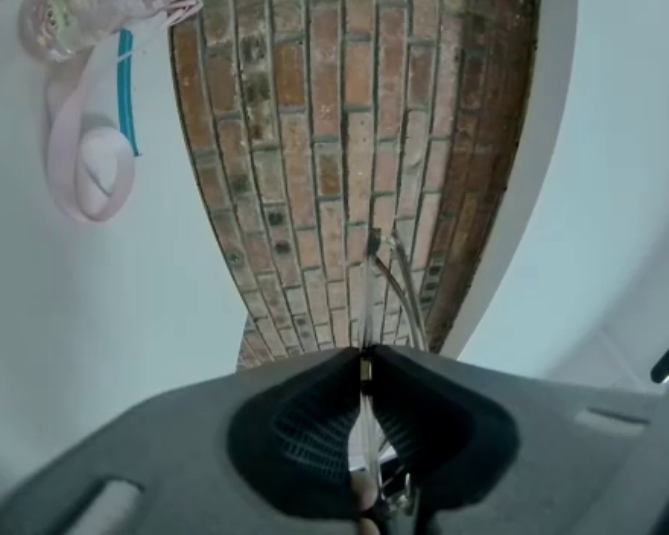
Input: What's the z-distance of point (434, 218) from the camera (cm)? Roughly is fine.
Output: I'd estimate 52 centimeters.
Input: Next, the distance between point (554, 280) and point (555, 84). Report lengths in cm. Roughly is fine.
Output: It's about 55 centimeters.
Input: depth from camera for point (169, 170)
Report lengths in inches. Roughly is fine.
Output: Roughly 13 inches from the viewpoint.
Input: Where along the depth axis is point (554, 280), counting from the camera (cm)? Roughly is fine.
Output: 51 centimeters.
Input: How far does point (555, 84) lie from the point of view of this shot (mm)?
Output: Roughly 208 millimeters.
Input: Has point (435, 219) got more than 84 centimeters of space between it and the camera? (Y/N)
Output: N
